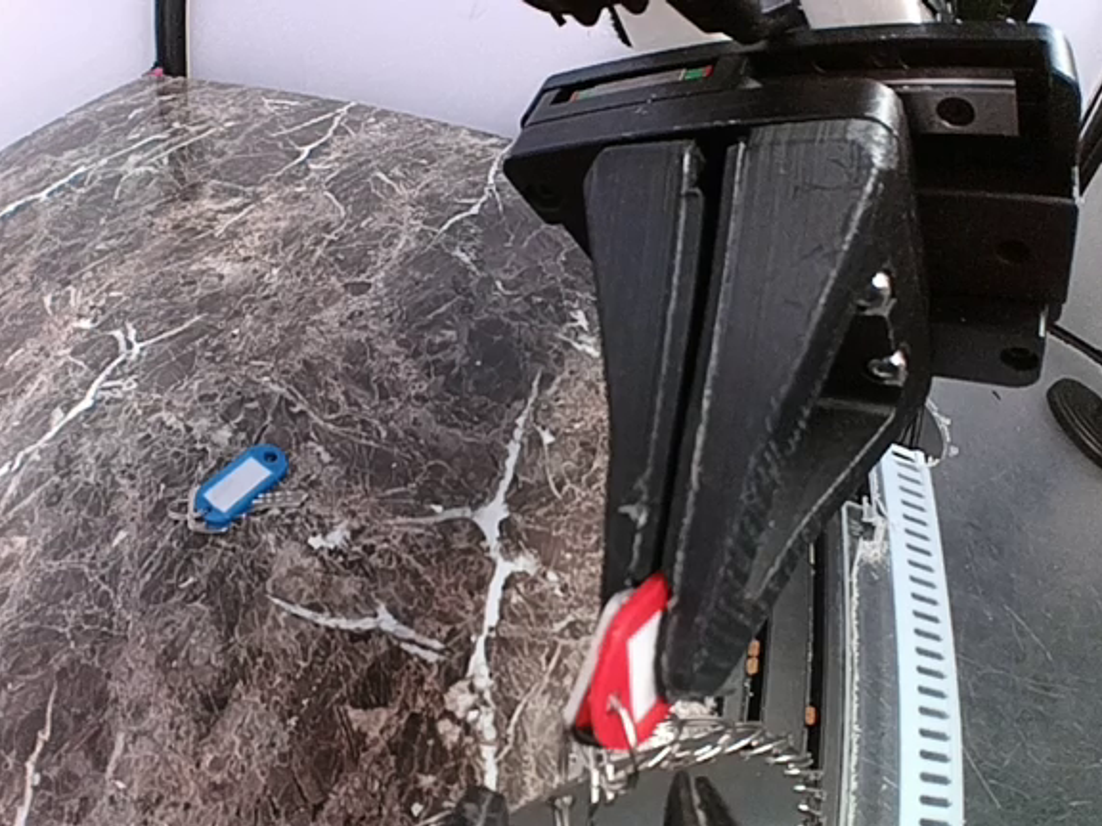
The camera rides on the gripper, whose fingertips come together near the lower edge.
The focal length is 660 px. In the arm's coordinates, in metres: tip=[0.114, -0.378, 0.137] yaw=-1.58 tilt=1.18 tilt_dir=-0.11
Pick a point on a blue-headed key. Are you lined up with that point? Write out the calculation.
Blue-headed key: at (232, 492)
Where the gripper would land, going straight down: (591, 809)
Error right in the picture ≈ -0.123 m
Error up in the picture ≈ 0.139 m
Picture right, in the arm's axes = (cos(yaw), sin(yaw)) = (cos(-1.58), sin(-1.58)) = (-0.009, -1.000)
Picture up, in the arm's axes = (-sin(yaw), cos(yaw)) = (1.000, -0.009)
Move = error right · picture right + error up · picture up = -0.123 · (-0.009, -1.000) + 0.139 · (1.000, -0.009) = (0.140, 0.122) m
New position = tip + move = (0.114, -0.378) + (0.140, 0.122) = (0.254, -0.256) m
Distance to move = √(0.140² + 0.122²) = 0.186 m
Lined up (within 0.02 m)? 0.186 ≥ 0.02, so no
